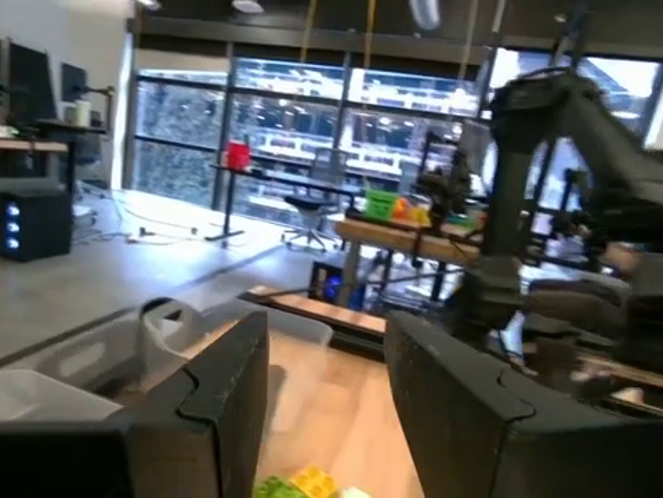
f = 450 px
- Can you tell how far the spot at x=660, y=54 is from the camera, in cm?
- Relative to the camera, the spot at x=660, y=54 sits at a depth of 372.5 cm.
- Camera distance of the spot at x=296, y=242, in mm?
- The z-distance from the camera to the spot at x=296, y=242 is 5059 mm.
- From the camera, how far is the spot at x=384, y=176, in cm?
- The estimated depth of the spot at x=384, y=176 from the camera is 463.3 cm.
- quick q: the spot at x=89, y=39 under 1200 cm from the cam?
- yes
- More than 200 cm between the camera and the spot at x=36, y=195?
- yes
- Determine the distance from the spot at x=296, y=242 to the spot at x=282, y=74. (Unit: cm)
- The actual distance between the spot at x=296, y=242 and the spot at x=282, y=74 is close to 183.6 cm.
